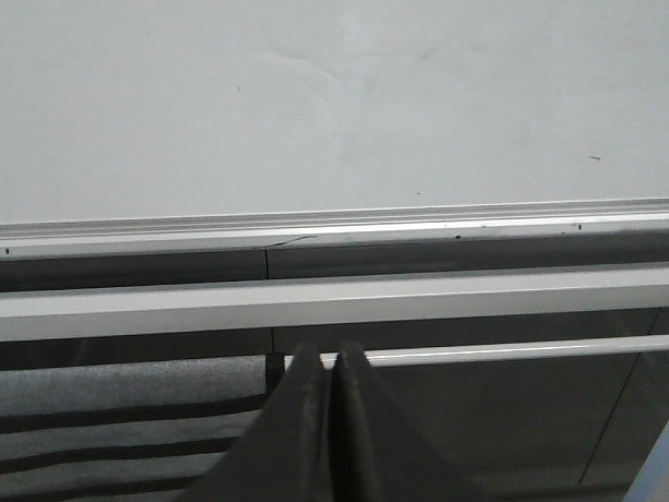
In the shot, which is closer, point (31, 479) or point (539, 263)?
point (539, 263)

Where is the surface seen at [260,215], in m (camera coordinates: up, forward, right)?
(0.018, 0.266, -0.037)

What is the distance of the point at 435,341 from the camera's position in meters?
0.338

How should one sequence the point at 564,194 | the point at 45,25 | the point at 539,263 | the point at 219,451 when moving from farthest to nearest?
1. the point at 219,451
2. the point at 539,263
3. the point at 564,194
4. the point at 45,25

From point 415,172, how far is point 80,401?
0.241m

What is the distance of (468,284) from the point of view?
1.006ft

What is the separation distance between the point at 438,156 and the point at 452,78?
3.8cm

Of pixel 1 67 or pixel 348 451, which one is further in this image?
pixel 1 67

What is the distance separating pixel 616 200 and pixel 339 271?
0.485ft

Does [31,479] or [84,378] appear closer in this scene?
[84,378]

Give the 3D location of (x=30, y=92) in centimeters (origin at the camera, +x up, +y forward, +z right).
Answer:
(6.6, 22.2, -12.7)

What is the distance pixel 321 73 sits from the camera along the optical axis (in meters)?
0.227

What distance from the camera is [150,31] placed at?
211mm

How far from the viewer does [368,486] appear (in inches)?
2.63

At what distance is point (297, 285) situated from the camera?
30.1 cm

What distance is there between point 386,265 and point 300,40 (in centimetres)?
13.2

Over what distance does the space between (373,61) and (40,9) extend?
0.132m

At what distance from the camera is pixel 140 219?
0.861 ft

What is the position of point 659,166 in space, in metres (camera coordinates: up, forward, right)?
(0.042, 0.269, 0.161)

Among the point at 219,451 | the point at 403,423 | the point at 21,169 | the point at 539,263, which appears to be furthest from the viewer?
the point at 219,451

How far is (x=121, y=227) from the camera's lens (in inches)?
10.37

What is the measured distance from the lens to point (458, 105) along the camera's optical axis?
9.47 inches
